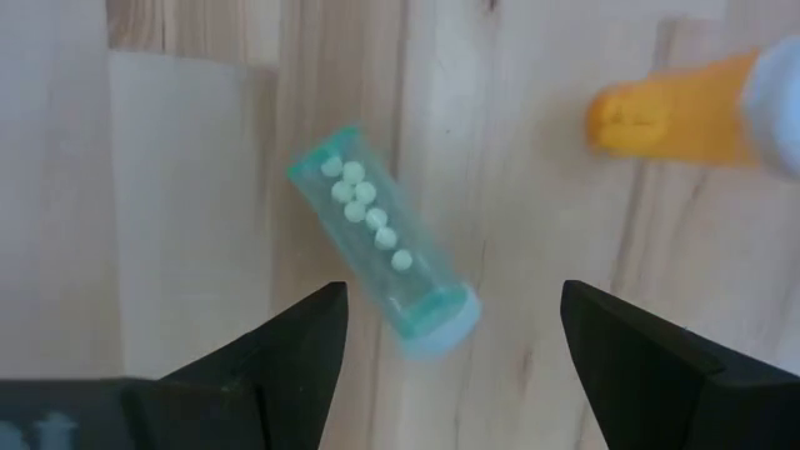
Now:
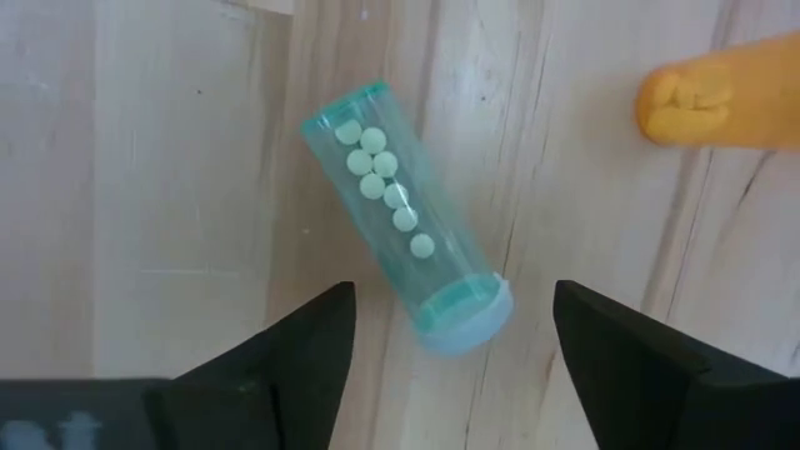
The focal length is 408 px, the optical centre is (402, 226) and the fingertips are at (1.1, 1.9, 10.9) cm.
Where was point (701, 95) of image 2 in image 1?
[639, 115]
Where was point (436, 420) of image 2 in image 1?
[427, 415]
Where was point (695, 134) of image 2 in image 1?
[638, 148]
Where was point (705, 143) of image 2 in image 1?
[651, 155]
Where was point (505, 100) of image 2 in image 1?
[469, 125]
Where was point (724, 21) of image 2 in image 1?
[665, 43]
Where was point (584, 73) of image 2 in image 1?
[538, 96]
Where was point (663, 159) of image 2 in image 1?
[616, 169]
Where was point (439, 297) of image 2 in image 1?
[416, 307]
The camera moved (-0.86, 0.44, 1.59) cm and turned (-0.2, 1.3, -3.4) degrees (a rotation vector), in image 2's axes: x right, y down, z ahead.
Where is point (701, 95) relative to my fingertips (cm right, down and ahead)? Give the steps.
In image 1: (639, 115)
Lens distortion: small
Corrected for the turn = (639, 115) rotated by (0.2, -1.3, 3.4) degrees = (633, 129)
Shift in x = 633 − 701 = -68 px
Pixels from centre = 633 − 402 = 231 px
Depth = (focal length × move right − pixels from centre × move ahead) / shift = (408 × (-0.86) − 231 × 1.59) / (-68) = (-350.88 − 367.29) / (-68) = -718.17 / (-68) = 10.6 cm
Right of the camera ≈ 7.9 cm
Down from the camera ≈ -3.5 cm
Offset = (right, down, depth) − fingertips = (7.9, -3.5, 10.6) − (1.1, 1.9, 10.9) = (6.8, -5.4, -0.3) cm
Is that point where the fingertips would close? no
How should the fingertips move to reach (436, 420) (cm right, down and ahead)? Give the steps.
In image 1: (427, 415)
Lens distortion: small
Corrected for the turn = (427, 415) rotated by (0.2, -1.3, 3.4) degrees = (407, 414)
Shift in x = 407 − 436 = -29 px
Pixels from centre = 407 − 402 = 5 px
Depth = (focal length × move right − pixels from centre × move ahead) / shift = (408 × (-0.86) − 5 × 1.59) / (-29) = (-350.88 − 7.95) / (-29) = -358.83 / (-29) = 12.4 cm
Right of the camera = (x − centre x) × depth / focal length = (436 − 402) × 12.4 / 408 = 1.0 cm
Down from the camera = (y − centre y) × depth / focal length = (420 − 226) × 12.4 / 408 = 5.9 cm
Offset = (right, down, depth) − fingertips = (1.0, 5.9, 12.4) − (1.1, 1.9, 10.9) = (-0.1, 4.0, 1.5) cm
Is that point where the fingertips would close? no
